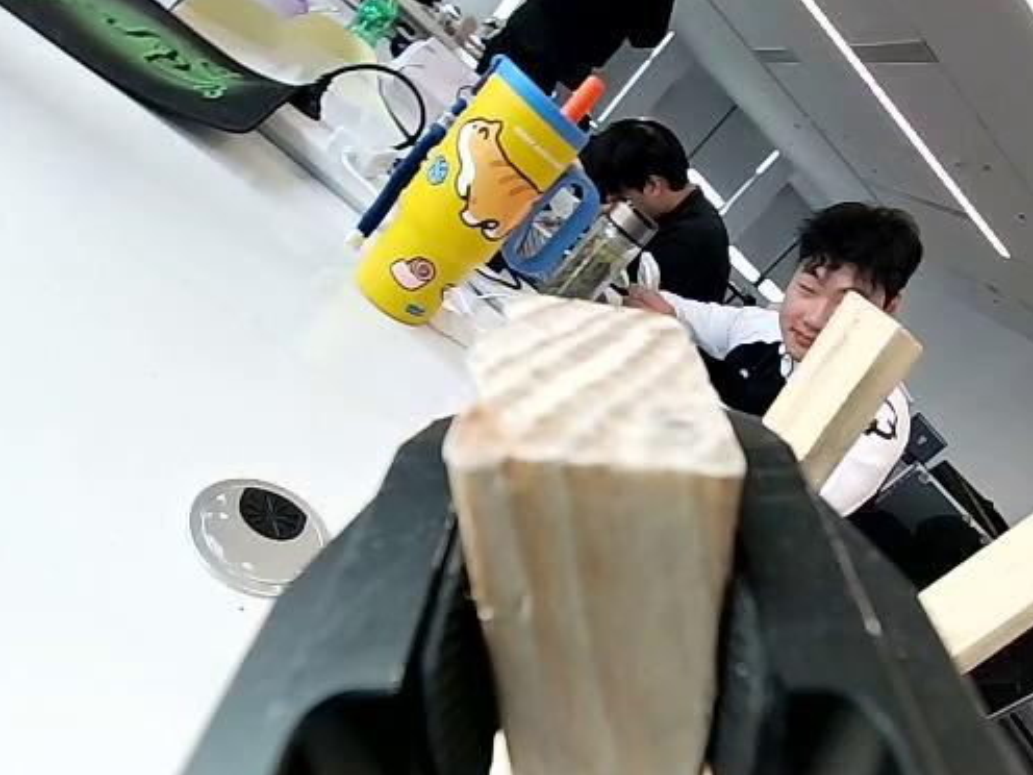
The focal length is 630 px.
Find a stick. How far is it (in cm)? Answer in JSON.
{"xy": [592, 455], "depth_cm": 5.8}
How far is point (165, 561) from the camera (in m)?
0.222
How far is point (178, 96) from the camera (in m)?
0.497
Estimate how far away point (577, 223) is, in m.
0.534
